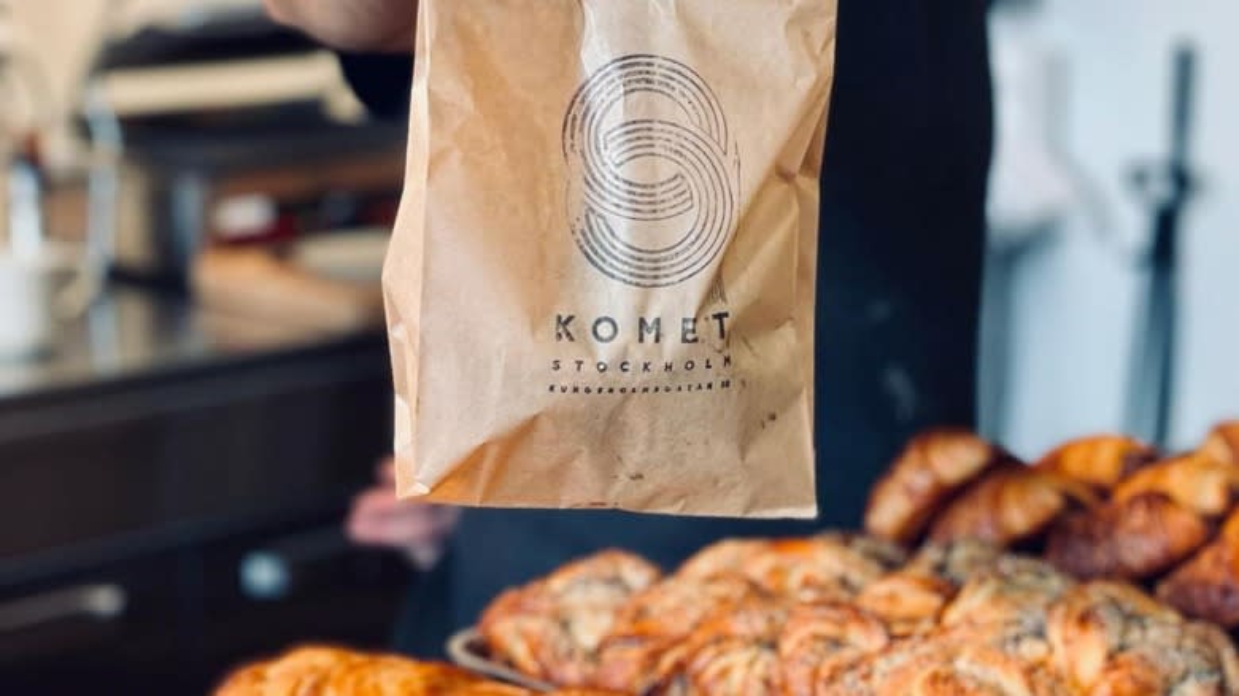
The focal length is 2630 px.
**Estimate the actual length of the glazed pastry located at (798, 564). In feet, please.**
roughly 0.3 feet

